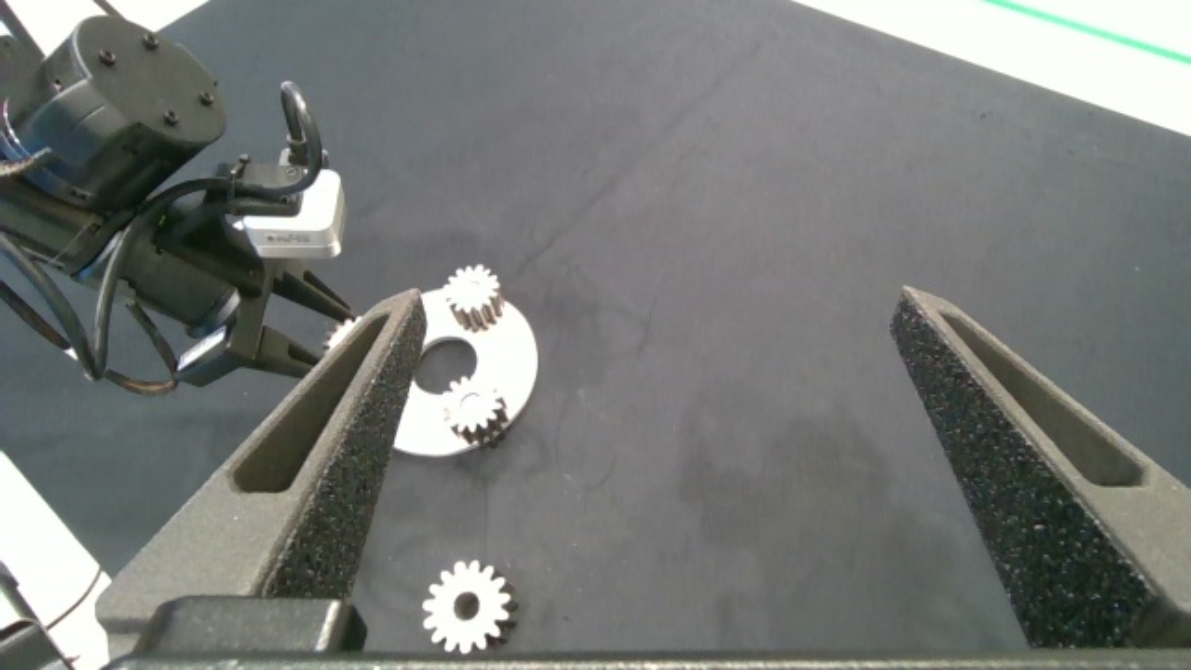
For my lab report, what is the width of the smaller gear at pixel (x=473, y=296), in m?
approx. 0.038m
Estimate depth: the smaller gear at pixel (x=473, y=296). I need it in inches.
approx. 16.9in
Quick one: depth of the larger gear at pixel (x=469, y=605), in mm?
approx. 359mm
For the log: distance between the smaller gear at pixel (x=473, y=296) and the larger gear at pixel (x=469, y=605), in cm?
approx. 20.2cm
